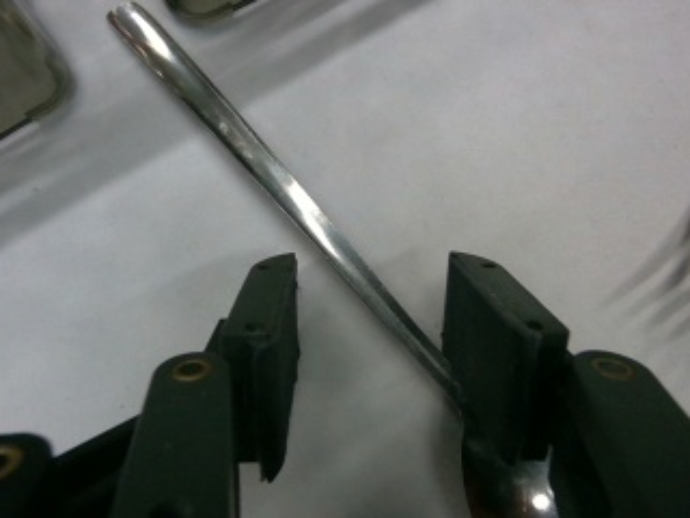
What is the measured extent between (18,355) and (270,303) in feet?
0.231

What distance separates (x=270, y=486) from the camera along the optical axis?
0.103 metres

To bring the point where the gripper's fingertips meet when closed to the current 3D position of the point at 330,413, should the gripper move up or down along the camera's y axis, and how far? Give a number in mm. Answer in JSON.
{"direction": "down", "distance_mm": 28}

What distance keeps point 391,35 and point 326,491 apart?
114 millimetres

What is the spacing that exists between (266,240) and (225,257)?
1.1 cm

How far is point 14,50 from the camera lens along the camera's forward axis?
0.097 meters

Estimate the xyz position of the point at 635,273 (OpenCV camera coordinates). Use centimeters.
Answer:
(7.1, 0.3, 11.5)

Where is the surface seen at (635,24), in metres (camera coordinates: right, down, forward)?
(0.079, -0.064, 0.129)

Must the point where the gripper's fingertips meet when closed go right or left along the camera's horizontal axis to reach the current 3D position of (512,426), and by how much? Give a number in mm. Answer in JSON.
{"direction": "right", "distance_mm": 19}

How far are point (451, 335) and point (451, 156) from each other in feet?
0.150

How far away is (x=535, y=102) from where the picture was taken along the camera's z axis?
0.123m

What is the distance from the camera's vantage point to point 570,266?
0.115 meters

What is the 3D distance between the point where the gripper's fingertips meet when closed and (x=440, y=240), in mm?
20

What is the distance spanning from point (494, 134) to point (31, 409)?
0.423 ft

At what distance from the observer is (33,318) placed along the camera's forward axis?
0.107 meters

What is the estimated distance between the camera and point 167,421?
56 mm

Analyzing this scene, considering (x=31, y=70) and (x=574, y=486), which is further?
(x=31, y=70)

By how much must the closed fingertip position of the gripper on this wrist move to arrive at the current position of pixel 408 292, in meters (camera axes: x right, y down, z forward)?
(0.008, 0.000, -0.001)

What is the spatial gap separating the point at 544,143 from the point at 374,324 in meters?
0.064

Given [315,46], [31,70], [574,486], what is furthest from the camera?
[315,46]

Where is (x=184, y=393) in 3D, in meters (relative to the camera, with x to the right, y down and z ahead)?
(-0.021, 0.018, 0.061)

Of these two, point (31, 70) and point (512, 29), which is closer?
point (31, 70)

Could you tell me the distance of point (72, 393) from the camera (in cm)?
10.5

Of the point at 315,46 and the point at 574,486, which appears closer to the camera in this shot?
the point at 574,486

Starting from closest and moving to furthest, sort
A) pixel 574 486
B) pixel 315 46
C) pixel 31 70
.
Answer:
pixel 574 486, pixel 31 70, pixel 315 46

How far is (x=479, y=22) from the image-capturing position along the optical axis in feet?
0.417

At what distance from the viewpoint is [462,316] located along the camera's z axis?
0.086 metres
